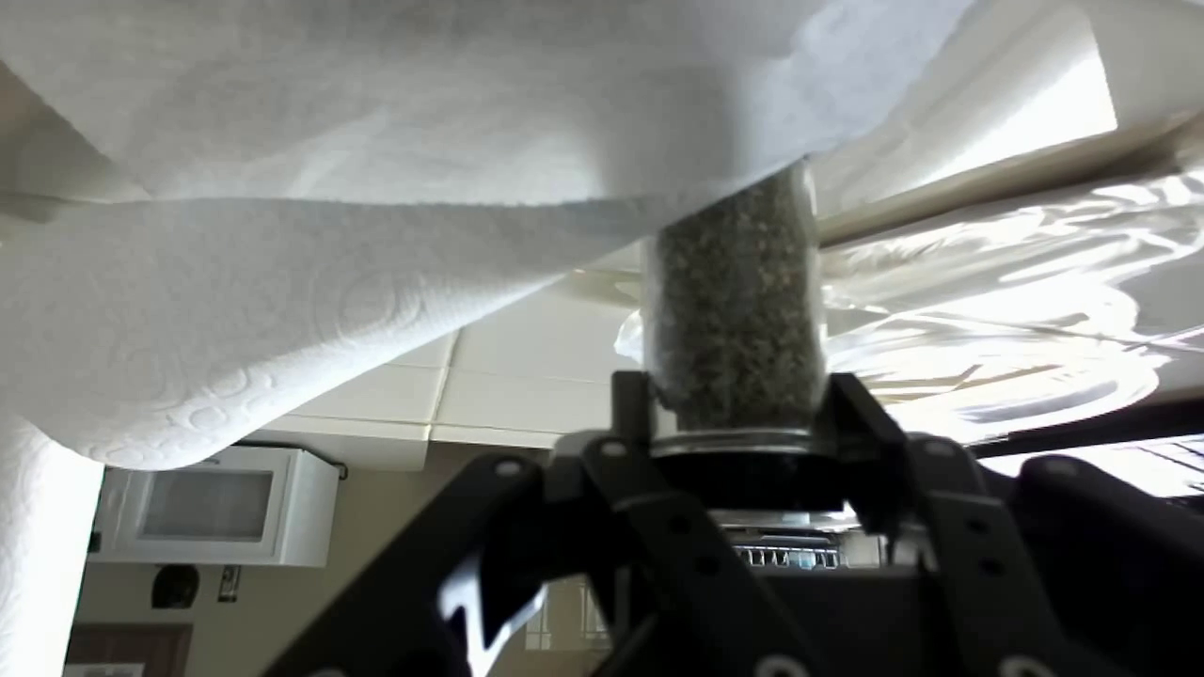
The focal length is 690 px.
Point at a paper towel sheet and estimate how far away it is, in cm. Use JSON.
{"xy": [387, 102], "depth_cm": 15.5}
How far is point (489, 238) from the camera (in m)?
0.13
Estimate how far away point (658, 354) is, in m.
0.14
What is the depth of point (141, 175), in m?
0.17
